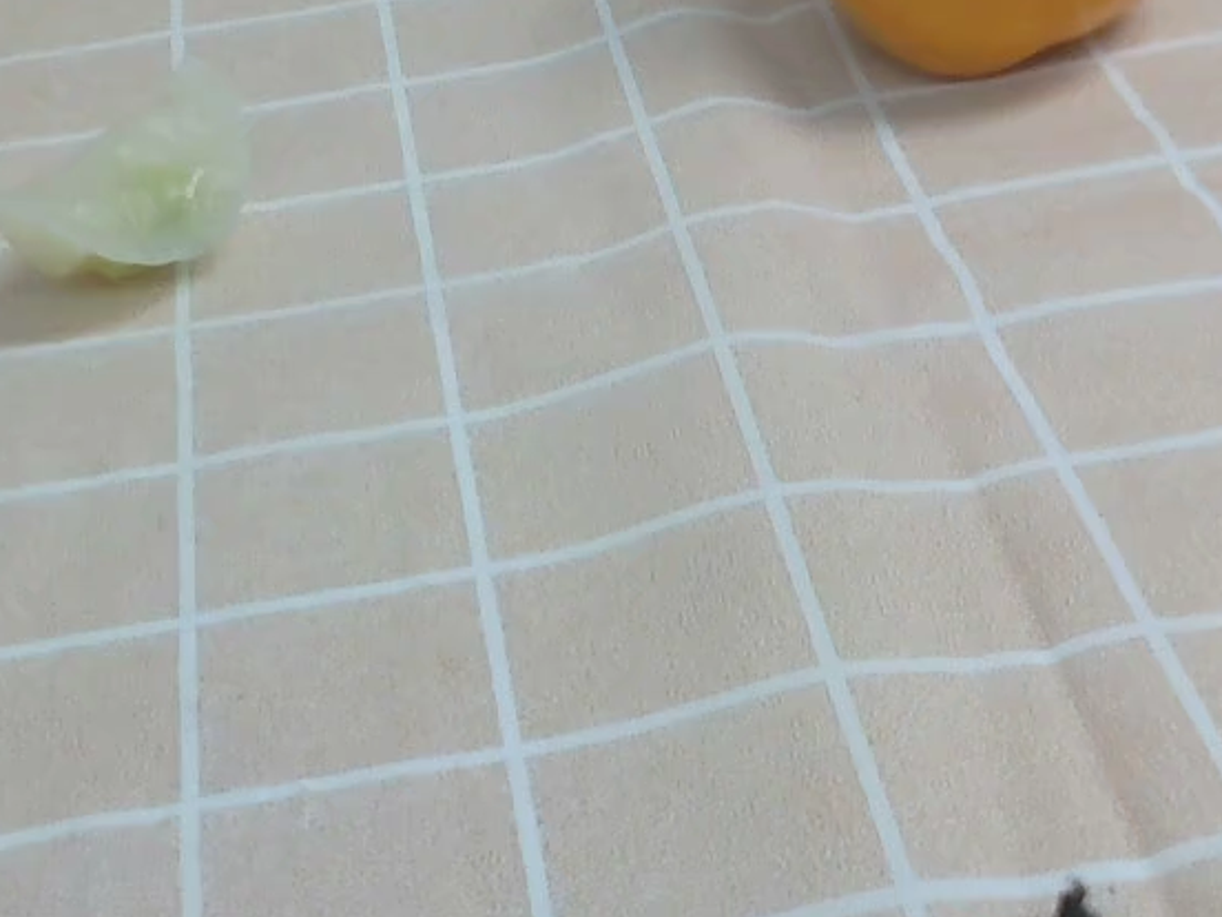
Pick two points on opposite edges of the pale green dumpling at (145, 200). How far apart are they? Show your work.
Real span ≈ 3.1 cm
Endpoints: (100, 138), (188, 260)
Span in pixels = √((188 - 100)² + (260 - 138)²) = 150 px
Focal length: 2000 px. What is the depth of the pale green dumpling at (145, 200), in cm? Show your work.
Distance from the camera = focal length × real span / span in pixels = 2000 × 3.1 / 150 = 41.3 cm
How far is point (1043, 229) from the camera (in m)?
0.367
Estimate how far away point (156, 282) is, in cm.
39.2
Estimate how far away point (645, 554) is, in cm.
31.7
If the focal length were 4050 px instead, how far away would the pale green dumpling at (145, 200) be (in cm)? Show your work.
Distance from the camera = focal length × real span / span in pixels = 4050 × 3.1 / 150 = 83.7 cm
